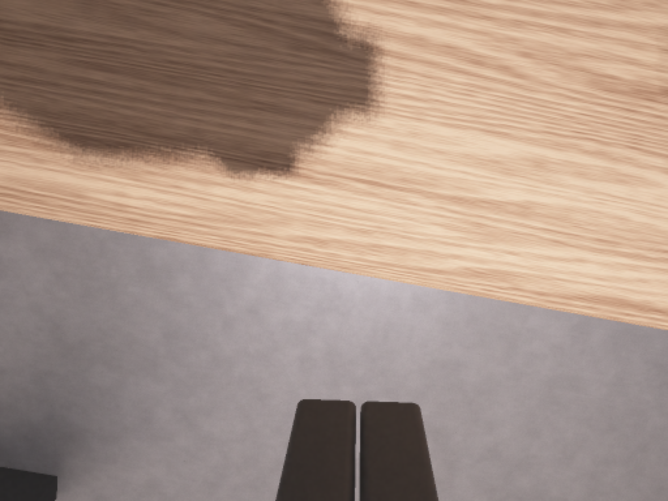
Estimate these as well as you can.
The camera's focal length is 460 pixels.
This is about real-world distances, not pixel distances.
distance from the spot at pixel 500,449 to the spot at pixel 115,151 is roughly 1.27 m
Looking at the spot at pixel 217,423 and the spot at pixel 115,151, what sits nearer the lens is the spot at pixel 115,151.
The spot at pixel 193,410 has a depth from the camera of 1.22 m.
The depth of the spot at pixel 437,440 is 1.22 m.
